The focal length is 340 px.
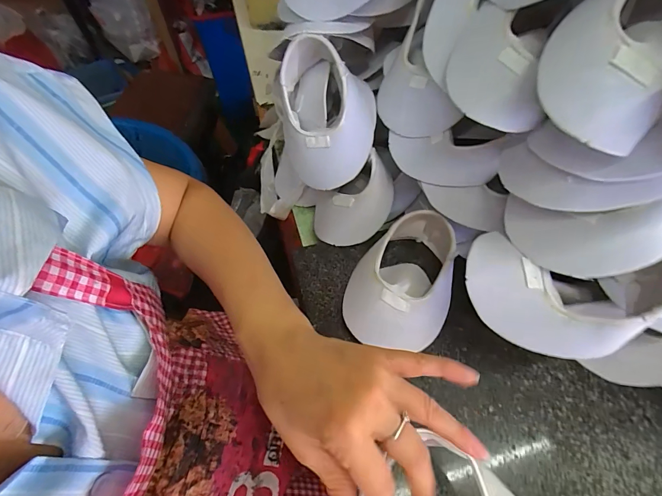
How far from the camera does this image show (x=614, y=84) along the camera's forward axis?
0.709ft

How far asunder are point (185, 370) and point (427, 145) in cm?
33.7

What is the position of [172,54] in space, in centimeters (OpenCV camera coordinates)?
(-76.0, -93.1, 163.3)

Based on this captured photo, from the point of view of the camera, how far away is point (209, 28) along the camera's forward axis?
1.364 m

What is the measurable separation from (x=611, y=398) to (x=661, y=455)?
0.168ft

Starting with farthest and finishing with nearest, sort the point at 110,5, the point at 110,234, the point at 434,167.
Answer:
the point at 110,5, the point at 434,167, the point at 110,234

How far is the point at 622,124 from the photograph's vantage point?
21.6 cm

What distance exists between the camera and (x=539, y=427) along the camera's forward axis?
0.305 m

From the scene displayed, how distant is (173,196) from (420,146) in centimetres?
25.3

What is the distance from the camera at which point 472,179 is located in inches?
13.36

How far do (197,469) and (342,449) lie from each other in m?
0.200

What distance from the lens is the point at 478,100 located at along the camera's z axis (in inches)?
10.75

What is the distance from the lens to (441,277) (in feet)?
1.132

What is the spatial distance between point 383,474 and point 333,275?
0.722ft

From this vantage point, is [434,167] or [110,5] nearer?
[434,167]

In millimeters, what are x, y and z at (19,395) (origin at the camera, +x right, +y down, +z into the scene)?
(-159, 75, 174)

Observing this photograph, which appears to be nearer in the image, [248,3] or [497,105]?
[497,105]

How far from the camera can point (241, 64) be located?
1.353 m

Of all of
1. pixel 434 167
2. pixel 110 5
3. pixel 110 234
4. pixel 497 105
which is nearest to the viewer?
pixel 110 234

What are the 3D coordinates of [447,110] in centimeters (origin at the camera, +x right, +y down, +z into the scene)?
(12.1, -14.2, 35.2)

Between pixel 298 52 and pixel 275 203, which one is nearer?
pixel 298 52

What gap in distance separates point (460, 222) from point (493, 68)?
138 millimetres

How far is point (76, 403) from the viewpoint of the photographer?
0.189 m
